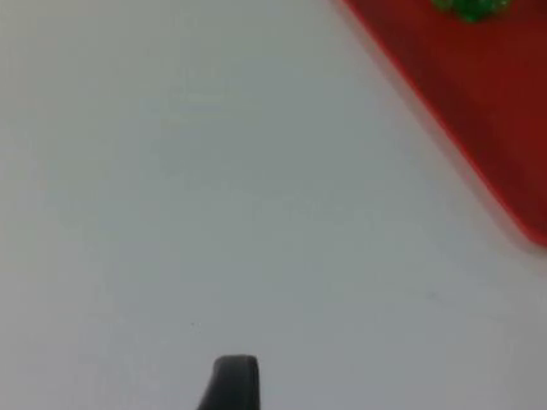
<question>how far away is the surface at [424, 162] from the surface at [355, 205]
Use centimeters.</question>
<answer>5.8 centimeters</answer>
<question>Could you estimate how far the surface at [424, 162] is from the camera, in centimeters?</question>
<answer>51.9 centimeters</answer>
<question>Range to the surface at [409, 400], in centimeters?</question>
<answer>41.6 centimeters</answer>
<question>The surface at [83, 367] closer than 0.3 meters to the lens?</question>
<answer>nope</answer>
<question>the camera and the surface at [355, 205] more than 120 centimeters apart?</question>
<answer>nope</answer>
